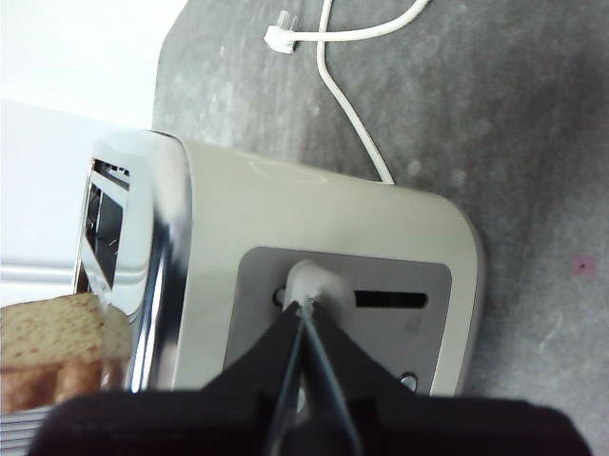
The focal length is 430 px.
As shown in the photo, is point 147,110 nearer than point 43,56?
No

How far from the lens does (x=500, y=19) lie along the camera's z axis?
9.95 inches

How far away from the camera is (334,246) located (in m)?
0.17

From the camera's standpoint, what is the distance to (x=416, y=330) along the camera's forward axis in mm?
198

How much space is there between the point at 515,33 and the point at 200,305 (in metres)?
0.23

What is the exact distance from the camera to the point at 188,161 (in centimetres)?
15.3

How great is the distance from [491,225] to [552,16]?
11.4cm

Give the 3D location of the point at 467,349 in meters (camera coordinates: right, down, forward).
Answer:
(0.080, 0.063, 0.221)

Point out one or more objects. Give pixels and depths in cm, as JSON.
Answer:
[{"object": "button", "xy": [314, 281], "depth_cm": 14.2}]

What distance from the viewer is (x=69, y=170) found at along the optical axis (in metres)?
1.31

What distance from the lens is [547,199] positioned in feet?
0.72

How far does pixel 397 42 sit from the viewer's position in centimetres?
32.6

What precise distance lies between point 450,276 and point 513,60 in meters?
0.13

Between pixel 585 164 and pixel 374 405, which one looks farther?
pixel 585 164

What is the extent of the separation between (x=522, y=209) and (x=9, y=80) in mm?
1375

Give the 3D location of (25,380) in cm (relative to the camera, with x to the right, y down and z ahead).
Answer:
(-12.5, 6.7, 18.7)

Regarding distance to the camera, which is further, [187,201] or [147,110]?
[147,110]

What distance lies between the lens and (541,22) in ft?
0.76
